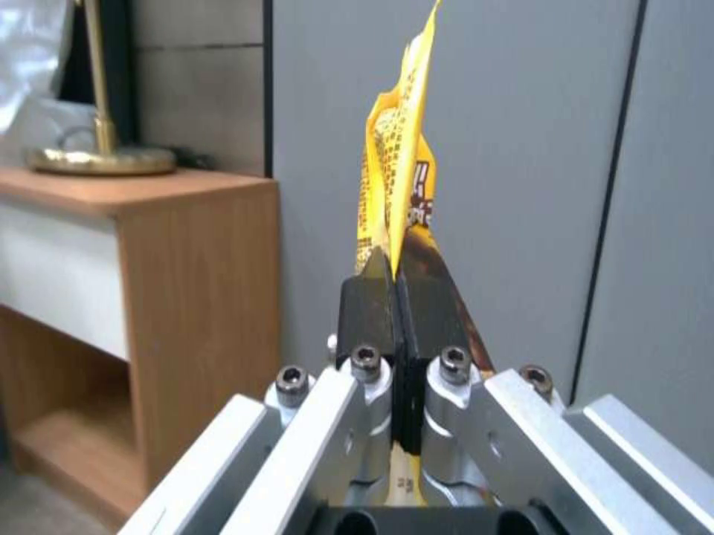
Estimate the camera's range to the surface at (248, 385).
around 0.830 m

What's the range from the camera to the surface at (471, 473)?
around 0.091 m

If I'm looking through this camera, how far away is the surface at (420, 430)?
around 0.099 m

From where the camera stands, is the surface at (613, 137) or the surface at (455, 375) closer?
the surface at (455, 375)

depth from camera for the surface at (689, 433)
around 0.497 m

Let me know the depth of the surface at (462, 386).
around 0.087 m

How far is the surface at (689, 433) away from the surface at (471, 473)?
around 0.607 m

Estimate the real-world distance between the surface at (462, 386) and the surface at (455, 375).
around 0.003 m

